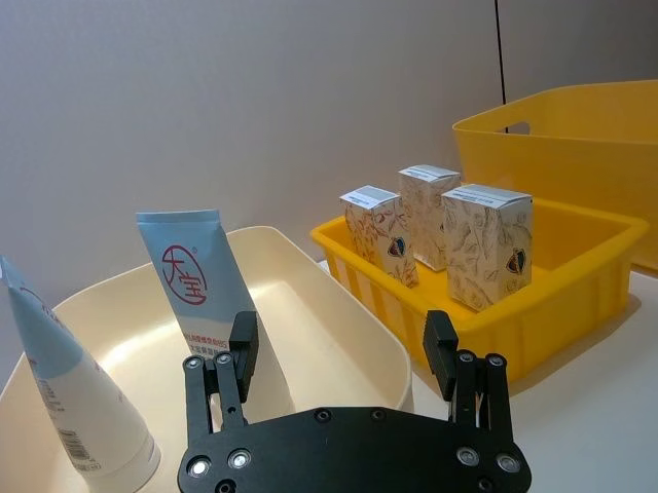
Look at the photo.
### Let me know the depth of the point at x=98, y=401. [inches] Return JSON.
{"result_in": 9.7}

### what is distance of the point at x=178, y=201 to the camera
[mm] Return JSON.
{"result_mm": 445}

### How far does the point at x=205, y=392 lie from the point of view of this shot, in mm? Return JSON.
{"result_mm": 149}

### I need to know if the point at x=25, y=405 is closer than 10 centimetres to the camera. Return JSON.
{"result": false}

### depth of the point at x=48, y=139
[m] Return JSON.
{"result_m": 0.381}

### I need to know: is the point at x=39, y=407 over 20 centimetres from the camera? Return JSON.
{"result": true}

